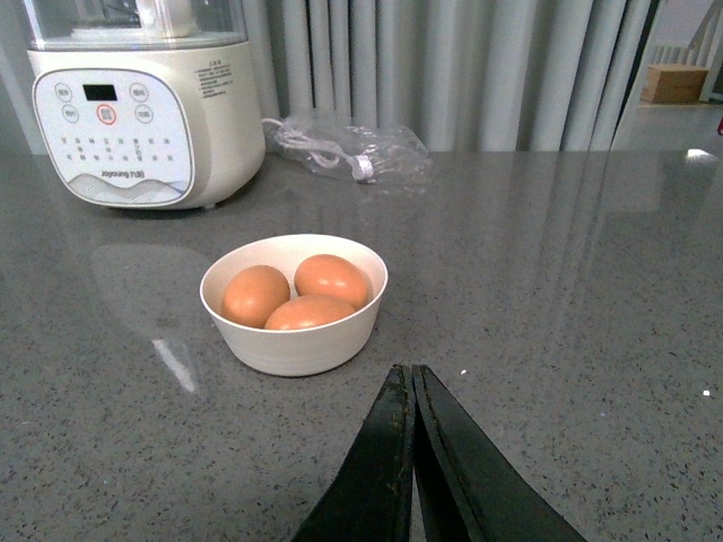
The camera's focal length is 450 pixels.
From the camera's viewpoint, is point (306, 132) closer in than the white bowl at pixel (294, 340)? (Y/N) N
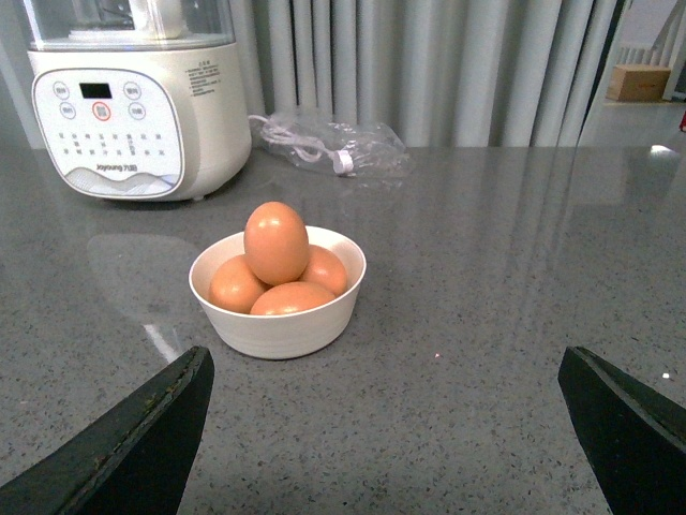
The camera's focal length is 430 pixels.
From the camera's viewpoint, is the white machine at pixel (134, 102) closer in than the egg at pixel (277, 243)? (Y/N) N
